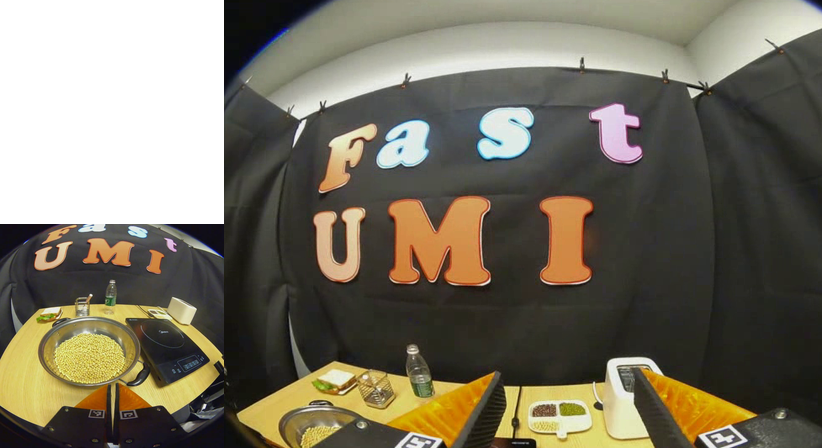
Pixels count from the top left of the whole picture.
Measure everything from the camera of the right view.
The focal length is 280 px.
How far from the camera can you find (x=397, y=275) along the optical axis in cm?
85.7

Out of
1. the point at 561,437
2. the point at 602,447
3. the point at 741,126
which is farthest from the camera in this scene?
the point at 741,126

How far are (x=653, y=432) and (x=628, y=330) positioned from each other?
84.4 cm

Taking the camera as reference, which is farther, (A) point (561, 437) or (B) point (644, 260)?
(B) point (644, 260)

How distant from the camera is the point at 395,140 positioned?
3.147ft

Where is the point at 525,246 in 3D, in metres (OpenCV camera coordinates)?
(0.008, 0.082, 0.864)

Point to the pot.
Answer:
(315, 429)

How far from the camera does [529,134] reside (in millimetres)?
916

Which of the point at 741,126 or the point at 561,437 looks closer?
the point at 561,437

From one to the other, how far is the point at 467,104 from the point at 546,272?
2.623 feet

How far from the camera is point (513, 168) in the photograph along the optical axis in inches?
35.12

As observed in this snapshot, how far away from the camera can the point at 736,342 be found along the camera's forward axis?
0.612m

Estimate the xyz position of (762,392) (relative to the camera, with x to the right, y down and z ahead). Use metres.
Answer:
(0.732, 0.581, 0.415)

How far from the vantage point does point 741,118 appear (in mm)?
695

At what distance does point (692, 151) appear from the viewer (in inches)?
34.55

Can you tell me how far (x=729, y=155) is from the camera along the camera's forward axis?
0.768 metres

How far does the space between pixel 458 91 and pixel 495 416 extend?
46.85 inches

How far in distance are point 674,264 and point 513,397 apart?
2.409ft
